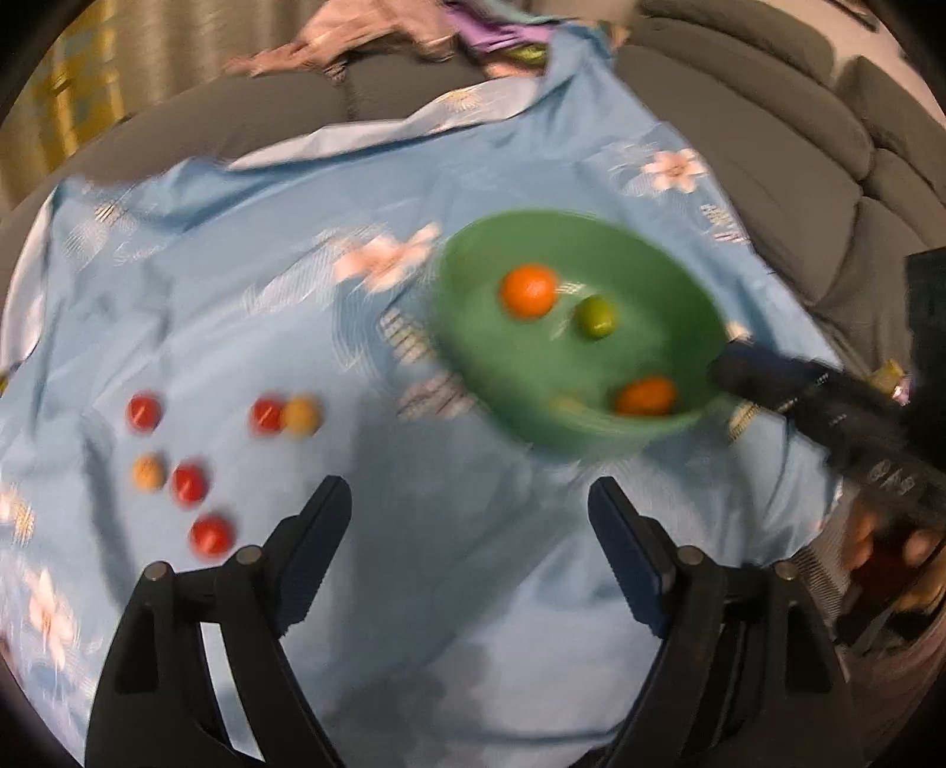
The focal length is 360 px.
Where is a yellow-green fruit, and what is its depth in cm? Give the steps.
Pixel: (596, 315)
Edge pixels: (586, 297), (606, 336)
Span in the image = sqrt((606 - 586)^2 + (336 - 297)^2) = 44 px
Actual span ≈ 3.5 cm
Depth = focal length * actual span / span in the image = 360 * 3.5 / 44 = 28.6 cm
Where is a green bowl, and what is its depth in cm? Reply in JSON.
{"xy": [550, 382], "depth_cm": 26.0}
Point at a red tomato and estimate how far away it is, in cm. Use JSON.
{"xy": [211, 531], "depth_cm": 15.8}
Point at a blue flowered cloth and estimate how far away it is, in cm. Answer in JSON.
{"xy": [471, 630], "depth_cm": 15.5}
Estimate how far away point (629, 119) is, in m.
0.516
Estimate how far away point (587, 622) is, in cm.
16.4
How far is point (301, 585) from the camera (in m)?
0.070
